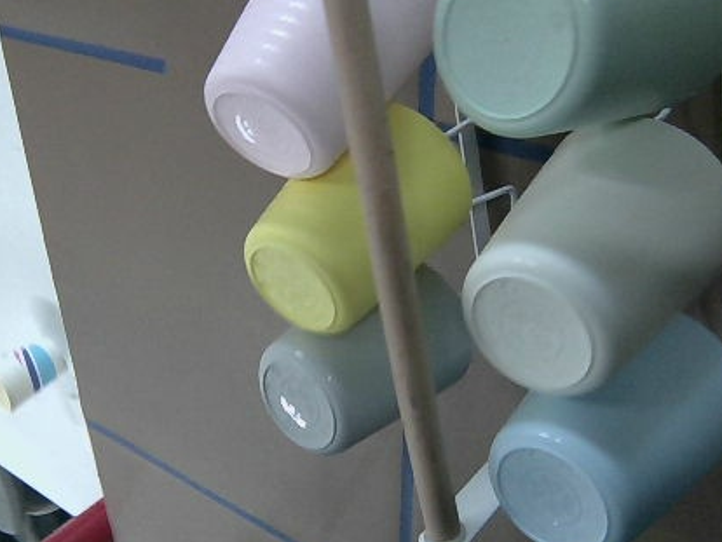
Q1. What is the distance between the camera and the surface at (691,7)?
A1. About 243 millimeters.

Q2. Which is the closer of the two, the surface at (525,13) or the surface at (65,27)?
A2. That would be the surface at (525,13).

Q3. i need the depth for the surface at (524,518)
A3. 300 millimeters.

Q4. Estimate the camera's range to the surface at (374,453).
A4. It's 593 millimeters away.

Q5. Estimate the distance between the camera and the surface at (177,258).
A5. 636 millimeters from the camera.

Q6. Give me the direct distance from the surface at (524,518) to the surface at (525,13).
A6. ~179 millimeters

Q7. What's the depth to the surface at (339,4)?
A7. It's 243 millimeters away.

